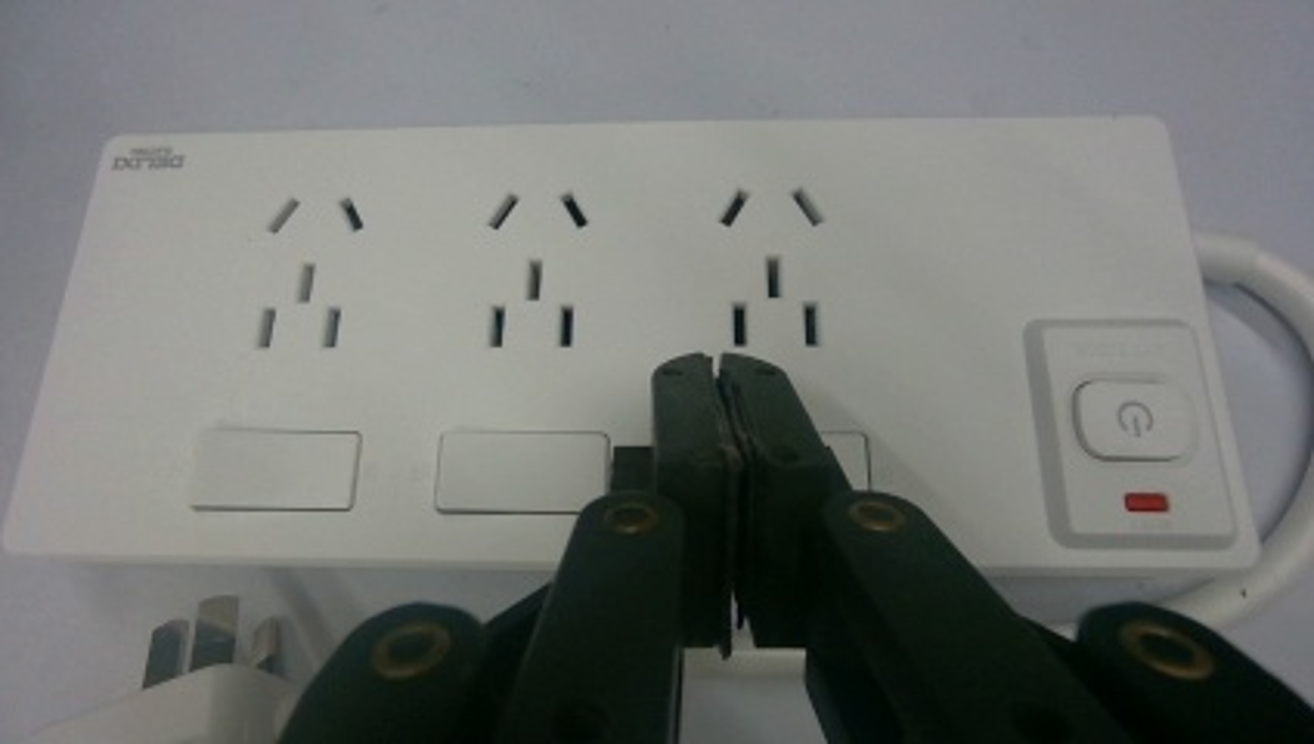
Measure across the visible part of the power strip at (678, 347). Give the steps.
Actual size ≈ 21.2 cm
Opposite edges: (51, 347), (1213, 347)
Size in the image = 1213 − 51 = 1162 px
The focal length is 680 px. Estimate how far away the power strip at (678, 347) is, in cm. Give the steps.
Depth = focal length × actual size ÷ size in the image = 680 × 21.2 ÷ 1162 = 12.4 cm
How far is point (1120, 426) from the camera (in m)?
0.11
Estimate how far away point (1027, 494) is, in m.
0.11
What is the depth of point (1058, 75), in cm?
16.1
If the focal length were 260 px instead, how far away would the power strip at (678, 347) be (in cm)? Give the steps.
Depth = focal length × actual size ÷ size in the image = 260 × 21.2 ÷ 1162 = 4.7 cm
